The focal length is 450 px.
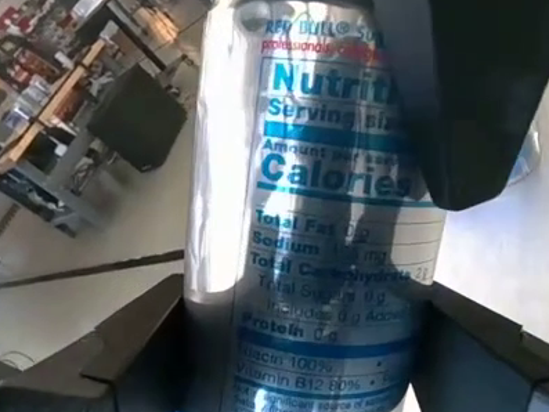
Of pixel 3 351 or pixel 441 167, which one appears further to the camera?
pixel 3 351

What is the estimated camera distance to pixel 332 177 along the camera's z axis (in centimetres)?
6.9

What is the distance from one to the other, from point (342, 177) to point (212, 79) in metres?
0.028

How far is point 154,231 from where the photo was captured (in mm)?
2965

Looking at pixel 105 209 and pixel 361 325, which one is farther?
pixel 105 209

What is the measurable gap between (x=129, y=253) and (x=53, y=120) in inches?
47.98

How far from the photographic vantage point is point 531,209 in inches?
13.97

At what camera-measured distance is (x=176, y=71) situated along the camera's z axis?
421.6 centimetres

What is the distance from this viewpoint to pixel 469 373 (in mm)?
73

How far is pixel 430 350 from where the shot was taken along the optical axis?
3.35 inches

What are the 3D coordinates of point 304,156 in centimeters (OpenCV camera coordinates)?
(0.5, -0.7, 6.9)

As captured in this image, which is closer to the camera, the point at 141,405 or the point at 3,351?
the point at 141,405

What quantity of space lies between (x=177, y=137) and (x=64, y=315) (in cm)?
161.2

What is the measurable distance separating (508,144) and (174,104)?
3792 mm

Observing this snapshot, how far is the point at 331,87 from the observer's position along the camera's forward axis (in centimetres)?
6.7

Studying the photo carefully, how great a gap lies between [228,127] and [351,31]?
0.078 feet

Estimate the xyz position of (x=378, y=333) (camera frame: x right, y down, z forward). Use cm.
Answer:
(1.7, 2.1, 7.5)

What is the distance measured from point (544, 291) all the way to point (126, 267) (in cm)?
284.5

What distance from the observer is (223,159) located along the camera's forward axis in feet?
0.245

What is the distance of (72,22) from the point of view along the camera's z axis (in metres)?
3.778

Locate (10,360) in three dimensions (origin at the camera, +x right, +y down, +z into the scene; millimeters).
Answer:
(-1967, 1147, 3214)
